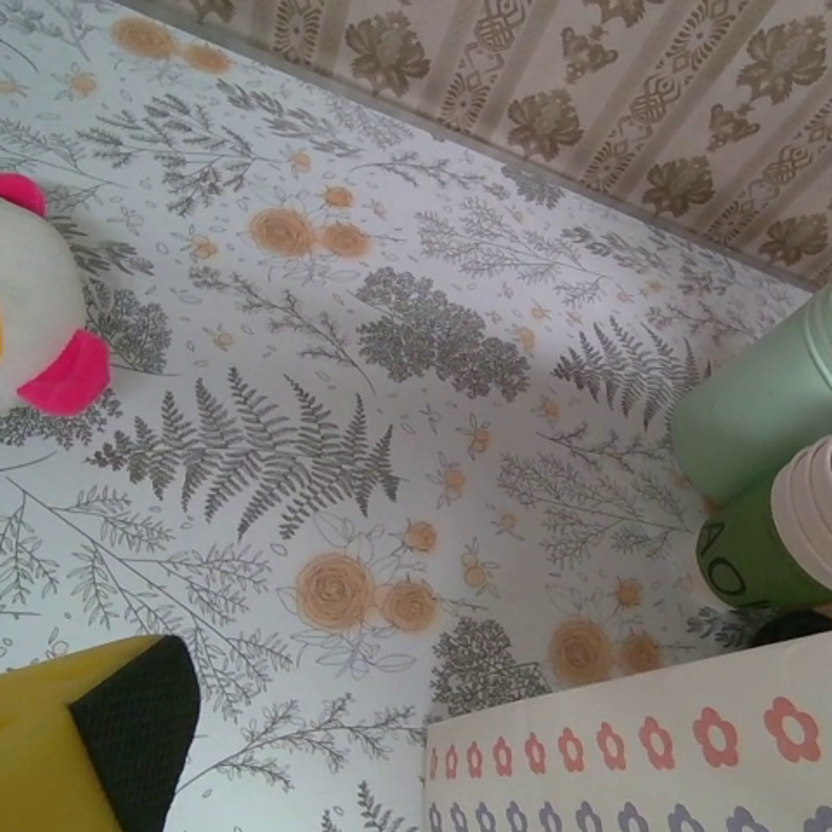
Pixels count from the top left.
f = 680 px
Lateral offset, tool tip to the green cup near (756, 408)?
6.1 inches to the right
Along the direction of approach, how far does the green cup near (756, 408) lie ahead of the tips?
12.8 inches
